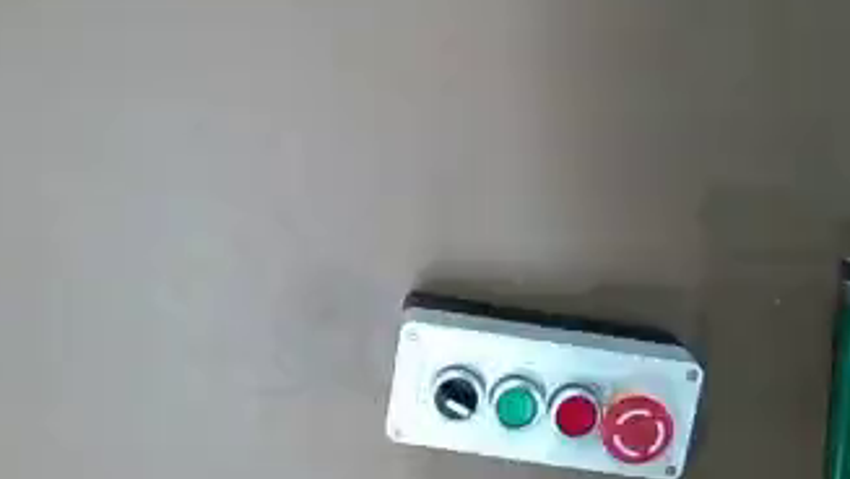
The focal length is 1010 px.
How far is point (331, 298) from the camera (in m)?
0.62
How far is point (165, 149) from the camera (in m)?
0.60
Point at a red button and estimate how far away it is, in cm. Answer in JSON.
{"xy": [638, 430], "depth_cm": 54.4}
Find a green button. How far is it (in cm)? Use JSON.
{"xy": [515, 404], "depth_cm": 55.4}
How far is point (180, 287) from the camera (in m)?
0.62
